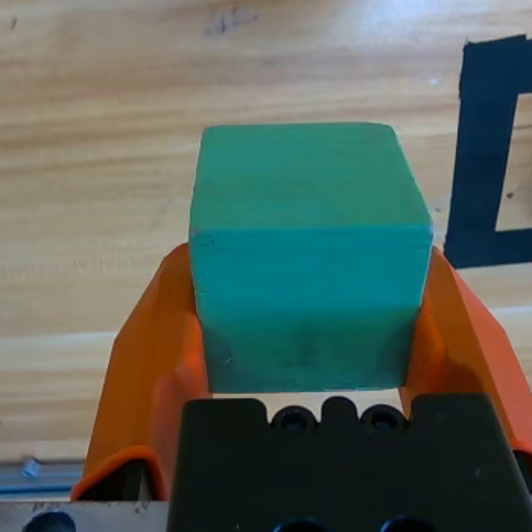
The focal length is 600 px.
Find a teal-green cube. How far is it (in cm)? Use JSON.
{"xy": [307, 250], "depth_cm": 10.0}
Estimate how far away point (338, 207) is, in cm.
10.1
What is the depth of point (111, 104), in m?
0.21
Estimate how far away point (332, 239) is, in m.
0.10
